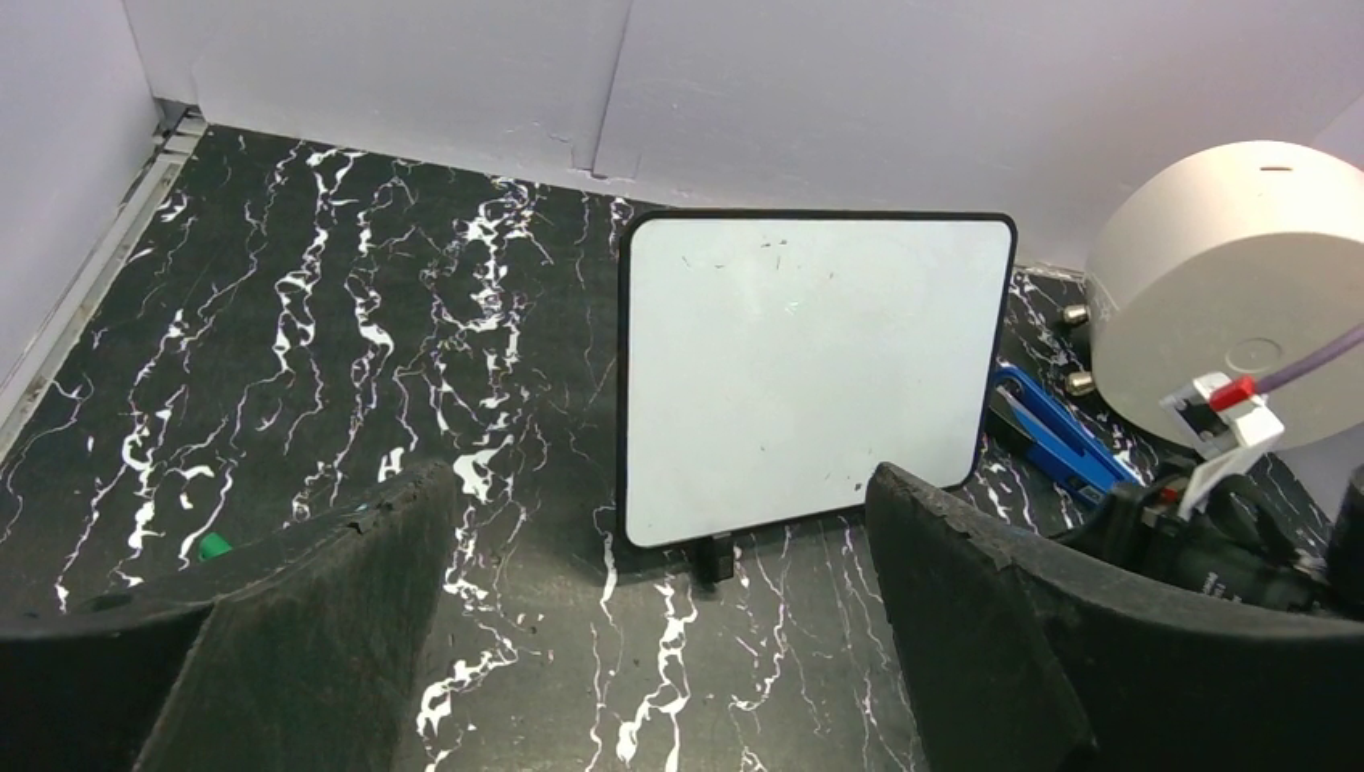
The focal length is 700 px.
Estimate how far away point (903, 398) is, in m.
0.488
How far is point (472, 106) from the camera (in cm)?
65.6
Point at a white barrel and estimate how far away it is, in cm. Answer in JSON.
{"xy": [1224, 272], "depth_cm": 56.2}
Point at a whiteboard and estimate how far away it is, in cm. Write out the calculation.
Position in the image: (811, 317)
Edges: (814, 512), (818, 213)
Size in pixels = √((818 - 814)² + (512 - 213)²) = 299 px
Physical size ≈ 20.2 cm
Depth = focal length × physical size / size in pixels = 700 × 20.2 / 299 = 47.3 cm
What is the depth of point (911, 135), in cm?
72.9
